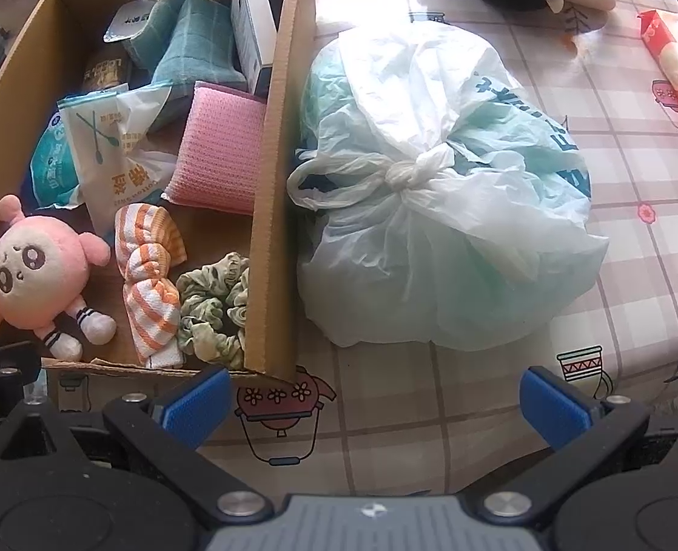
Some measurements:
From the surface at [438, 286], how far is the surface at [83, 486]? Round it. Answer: around 21cm
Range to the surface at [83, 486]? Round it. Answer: around 6cm
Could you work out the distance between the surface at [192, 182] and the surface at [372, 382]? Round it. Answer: around 20cm
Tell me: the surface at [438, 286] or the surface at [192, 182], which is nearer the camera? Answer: the surface at [438, 286]
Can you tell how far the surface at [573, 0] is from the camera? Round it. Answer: around 40cm
